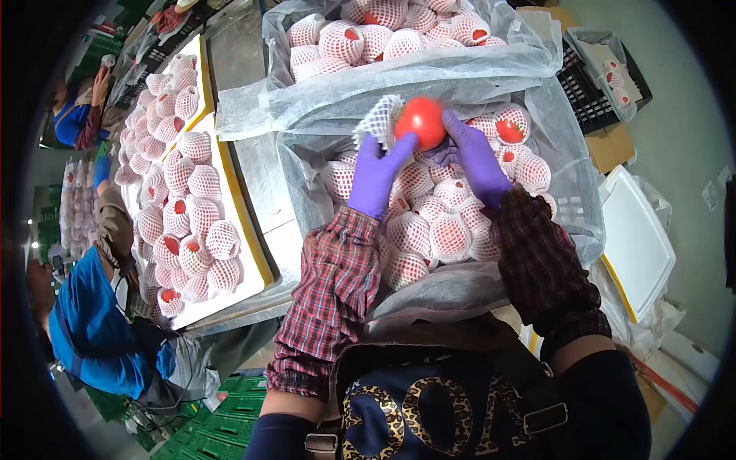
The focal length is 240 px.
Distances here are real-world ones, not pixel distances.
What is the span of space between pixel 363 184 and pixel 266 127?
203 millimetres

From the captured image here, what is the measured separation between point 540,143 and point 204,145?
73.0 centimetres

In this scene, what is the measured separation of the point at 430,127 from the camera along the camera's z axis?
0.25 m

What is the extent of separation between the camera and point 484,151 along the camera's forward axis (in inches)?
9.78

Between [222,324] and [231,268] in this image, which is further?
[222,324]

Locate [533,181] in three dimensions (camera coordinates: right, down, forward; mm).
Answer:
(284, -100, 371)

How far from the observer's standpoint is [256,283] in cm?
42.9

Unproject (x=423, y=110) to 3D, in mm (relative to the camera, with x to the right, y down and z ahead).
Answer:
(47, -146, 247)

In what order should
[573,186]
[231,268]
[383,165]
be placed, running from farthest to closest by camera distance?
[231,268]
[573,186]
[383,165]

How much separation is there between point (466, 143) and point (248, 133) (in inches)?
12.88

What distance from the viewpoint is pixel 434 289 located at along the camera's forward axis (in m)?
0.33

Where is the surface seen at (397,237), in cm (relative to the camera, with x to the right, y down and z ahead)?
(2.5, 0.5, 43.3)

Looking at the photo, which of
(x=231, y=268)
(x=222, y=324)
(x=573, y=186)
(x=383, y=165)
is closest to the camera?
(x=383, y=165)

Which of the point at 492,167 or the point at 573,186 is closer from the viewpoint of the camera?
the point at 492,167

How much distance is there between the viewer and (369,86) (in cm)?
26.0

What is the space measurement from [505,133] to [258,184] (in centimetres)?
53.9

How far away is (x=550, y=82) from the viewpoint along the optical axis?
0.841 ft

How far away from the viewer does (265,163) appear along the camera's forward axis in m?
0.46

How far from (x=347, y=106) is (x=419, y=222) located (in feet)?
0.79

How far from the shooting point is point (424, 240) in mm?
441

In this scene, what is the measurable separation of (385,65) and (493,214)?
0.26 meters

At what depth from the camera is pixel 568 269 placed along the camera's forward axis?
220 mm
